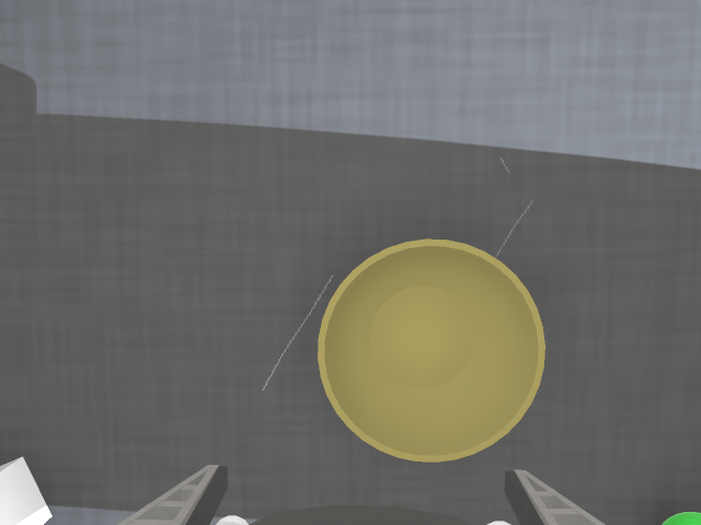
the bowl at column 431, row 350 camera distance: 24 cm
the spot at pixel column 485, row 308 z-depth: 24 cm
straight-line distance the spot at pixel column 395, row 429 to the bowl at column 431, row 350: 4 cm
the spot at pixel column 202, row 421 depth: 25 cm
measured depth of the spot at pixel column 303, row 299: 25 cm
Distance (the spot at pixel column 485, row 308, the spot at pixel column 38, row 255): 23 cm
